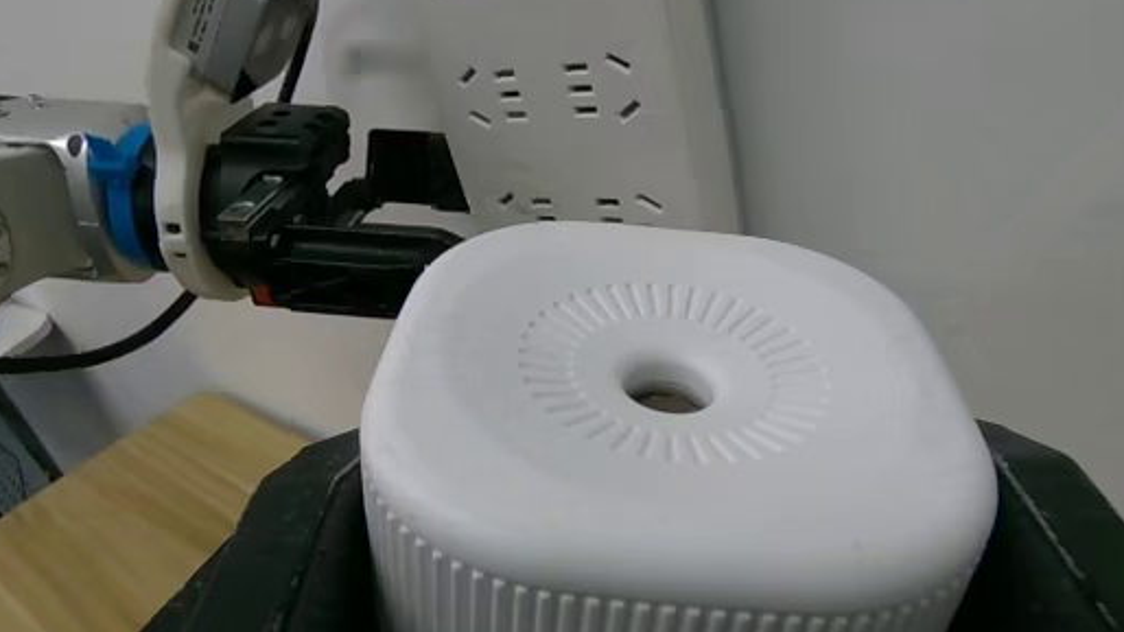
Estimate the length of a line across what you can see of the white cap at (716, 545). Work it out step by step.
True size ≈ 4.9 cm
Edge pixels: (368, 517), (972, 567)
Size in pixels = √((972 − 368)² + (567 − 517)²) = 606 px
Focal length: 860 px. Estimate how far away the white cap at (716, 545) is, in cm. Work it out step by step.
Depth = focal length × true size / size in pixels = 860 × 4.9 / 606 = 7.0 cm
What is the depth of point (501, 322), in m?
0.09
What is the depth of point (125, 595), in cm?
52.3
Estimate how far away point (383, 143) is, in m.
0.29
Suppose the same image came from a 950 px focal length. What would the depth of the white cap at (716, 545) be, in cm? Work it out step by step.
Depth = focal length × true size / size in pixels = 950 × 4.9 / 606 = 7.7 cm
